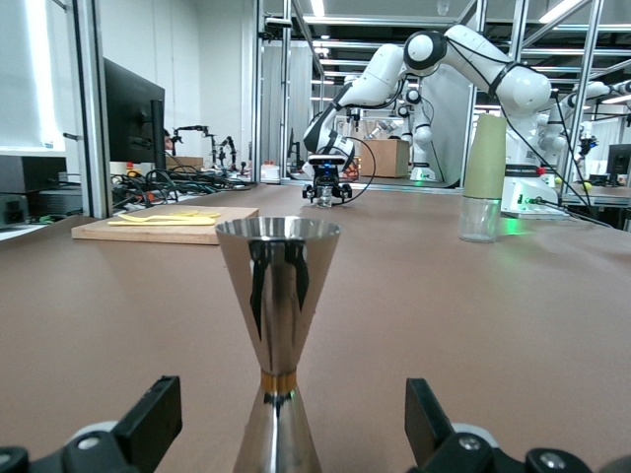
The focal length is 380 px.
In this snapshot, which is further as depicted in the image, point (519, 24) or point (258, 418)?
point (519, 24)

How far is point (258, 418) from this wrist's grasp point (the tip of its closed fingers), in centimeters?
2.2

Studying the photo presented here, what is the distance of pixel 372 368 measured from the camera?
0.264 metres

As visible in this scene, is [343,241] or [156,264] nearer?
[156,264]

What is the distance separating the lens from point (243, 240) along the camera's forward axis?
0.130m

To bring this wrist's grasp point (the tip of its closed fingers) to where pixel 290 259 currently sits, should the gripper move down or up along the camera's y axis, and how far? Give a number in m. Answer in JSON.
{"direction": "up", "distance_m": 0.056}

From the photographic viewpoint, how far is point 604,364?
11.12 inches

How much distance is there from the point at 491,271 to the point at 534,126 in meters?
0.787

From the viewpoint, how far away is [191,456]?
178mm

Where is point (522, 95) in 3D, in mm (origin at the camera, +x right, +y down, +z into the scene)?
(512, -367, 954)

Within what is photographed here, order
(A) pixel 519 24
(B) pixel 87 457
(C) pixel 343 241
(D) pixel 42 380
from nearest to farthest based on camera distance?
(B) pixel 87 457
(D) pixel 42 380
(C) pixel 343 241
(A) pixel 519 24

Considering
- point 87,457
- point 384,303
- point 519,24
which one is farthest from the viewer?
point 519,24

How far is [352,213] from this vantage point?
1039 mm

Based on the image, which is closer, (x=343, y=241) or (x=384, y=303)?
(x=384, y=303)

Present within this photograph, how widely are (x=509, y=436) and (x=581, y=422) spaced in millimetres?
50

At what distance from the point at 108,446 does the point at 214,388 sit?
135 millimetres

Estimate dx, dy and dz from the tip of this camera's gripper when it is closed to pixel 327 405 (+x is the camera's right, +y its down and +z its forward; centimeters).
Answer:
(1.6, 3.4, 5.7)

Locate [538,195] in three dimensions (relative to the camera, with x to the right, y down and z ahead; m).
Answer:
(0.624, -0.128, 1.076)

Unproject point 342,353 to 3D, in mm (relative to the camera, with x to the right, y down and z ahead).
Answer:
(18, 83, 283)

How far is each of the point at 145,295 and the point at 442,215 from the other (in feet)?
2.952

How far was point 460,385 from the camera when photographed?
24.7 cm

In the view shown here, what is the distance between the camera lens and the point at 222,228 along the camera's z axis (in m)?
0.144

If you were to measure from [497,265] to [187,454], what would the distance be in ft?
1.645

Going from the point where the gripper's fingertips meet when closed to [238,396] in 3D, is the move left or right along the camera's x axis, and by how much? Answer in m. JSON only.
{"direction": "left", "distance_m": 0.038}

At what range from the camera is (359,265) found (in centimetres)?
52.6

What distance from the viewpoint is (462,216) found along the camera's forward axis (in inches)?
29.26

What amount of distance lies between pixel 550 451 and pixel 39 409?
0.792 feet
